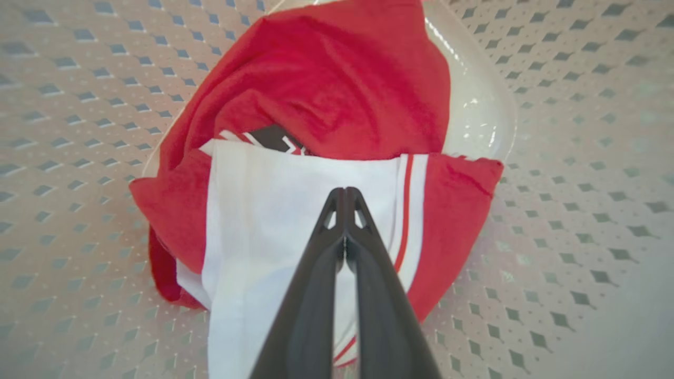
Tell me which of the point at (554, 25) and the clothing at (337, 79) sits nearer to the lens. The point at (554, 25)
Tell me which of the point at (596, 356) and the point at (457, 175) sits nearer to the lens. The point at (596, 356)
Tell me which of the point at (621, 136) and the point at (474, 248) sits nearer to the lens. The point at (621, 136)
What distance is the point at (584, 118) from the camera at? Approx. 11.2 centimeters
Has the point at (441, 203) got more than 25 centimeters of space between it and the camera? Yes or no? No
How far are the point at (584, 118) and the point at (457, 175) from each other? Approx. 6.0 centimeters
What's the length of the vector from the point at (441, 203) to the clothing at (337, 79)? Approx. 9.8 centimeters
